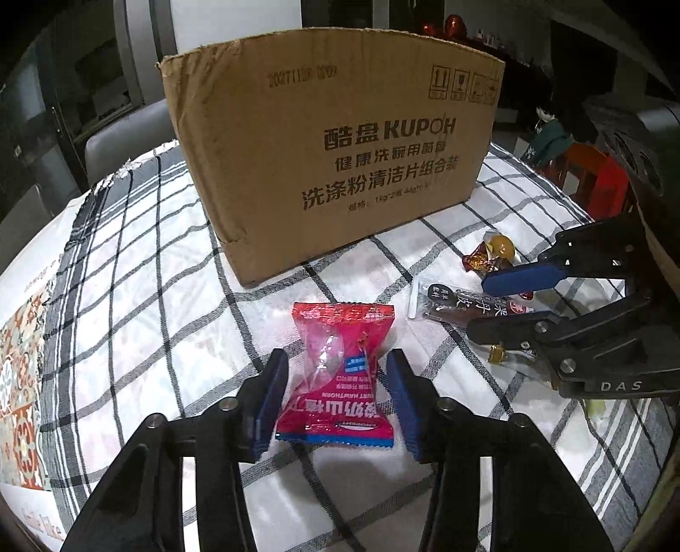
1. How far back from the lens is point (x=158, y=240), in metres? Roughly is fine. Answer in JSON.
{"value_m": 0.22}
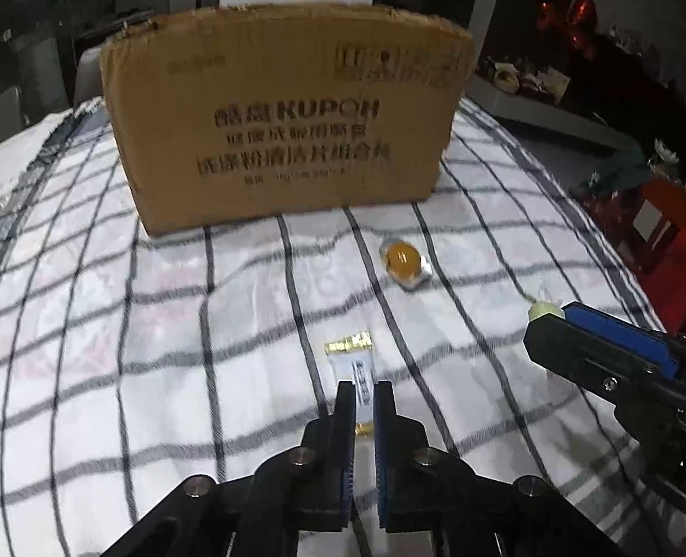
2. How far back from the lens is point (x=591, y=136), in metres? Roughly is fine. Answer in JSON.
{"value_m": 2.16}
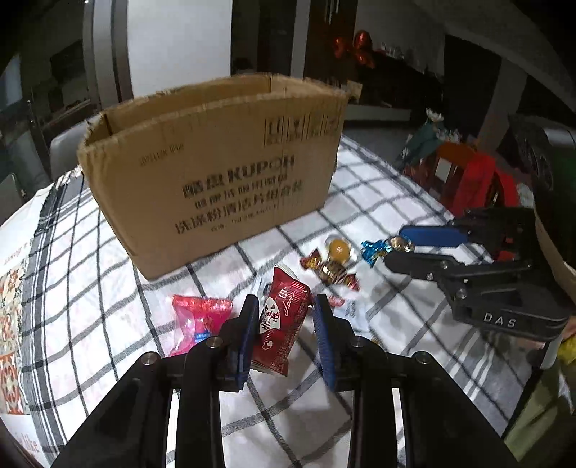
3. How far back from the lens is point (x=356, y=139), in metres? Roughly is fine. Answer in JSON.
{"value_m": 2.21}
